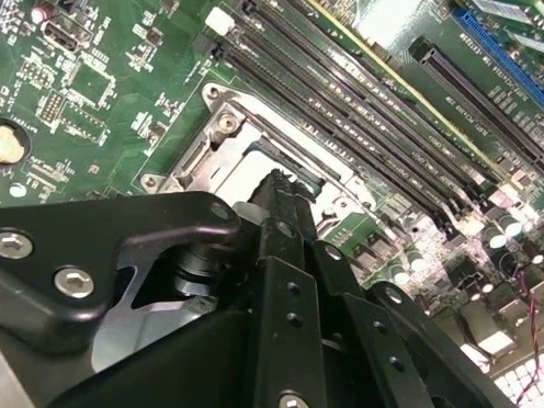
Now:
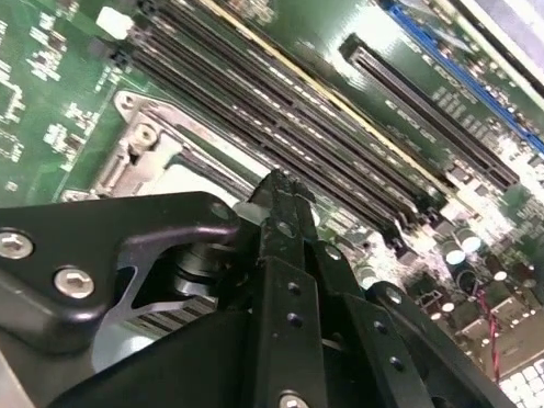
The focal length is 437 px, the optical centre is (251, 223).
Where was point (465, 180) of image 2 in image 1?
[511, 171]
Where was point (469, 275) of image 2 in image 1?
[510, 258]
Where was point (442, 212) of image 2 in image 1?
[491, 199]
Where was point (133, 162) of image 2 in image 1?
[213, 148]
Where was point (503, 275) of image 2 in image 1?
[541, 259]
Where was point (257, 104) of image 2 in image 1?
[332, 98]
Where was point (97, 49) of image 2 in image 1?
[201, 45]
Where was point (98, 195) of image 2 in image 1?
[176, 178]
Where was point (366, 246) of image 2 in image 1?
[415, 230]
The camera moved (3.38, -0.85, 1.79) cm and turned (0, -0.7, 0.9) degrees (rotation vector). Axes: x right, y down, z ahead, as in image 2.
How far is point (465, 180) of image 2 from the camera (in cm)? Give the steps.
Match in image 1: (511, 171)
Lens distortion: small
With the camera's turn undone = (511, 171) rotated by (0, 0.7, -0.9) degrees = (517, 166)
Parallax in x = 517 − 465 = 52 px
Pixels from centre = 517 − 251 = 266 px
Depth = (focal length × move right − pixels from centre × move ahead) ÷ parallax = (437 × 3.38 − 266 × 1.79) ÷ 52 = (1477.06 − 476.14) ÷ 52 = 1000.92 ÷ 52 = 19.2 cm
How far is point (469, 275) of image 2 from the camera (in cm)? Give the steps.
Match in image 1: (510, 258)
Lens distortion: small
With the camera's turn undone = (510, 258) rotated by (0, 0.7, -0.9) degrees = (518, 254)
Parallax in x = 518 − 469 = 49 px
Pixels from centre = 518 − 251 = 267 px
Depth = (focal length × move right − pixels from centre × move ahead) ÷ parallax = (437 × 3.38 − 267 × 1.79) ÷ 49 = (1477.06 − 477.93) ÷ 49 = 999.13 ÷ 49 = 20.4 cm
